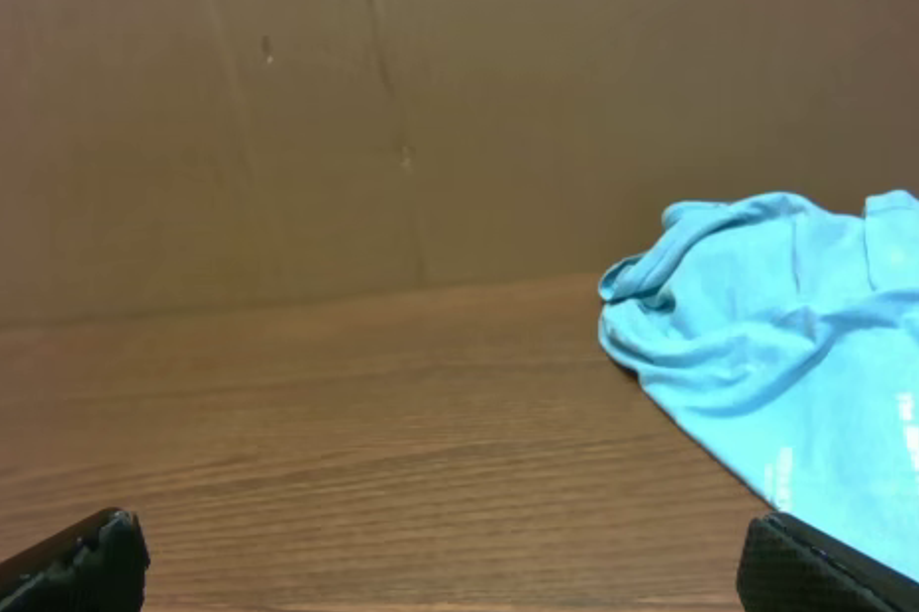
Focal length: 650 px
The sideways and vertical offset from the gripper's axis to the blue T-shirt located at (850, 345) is 0.23 m to the right and 0.10 m down.
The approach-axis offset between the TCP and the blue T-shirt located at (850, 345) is 0.25 m.
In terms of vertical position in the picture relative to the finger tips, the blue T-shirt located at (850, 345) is further up.
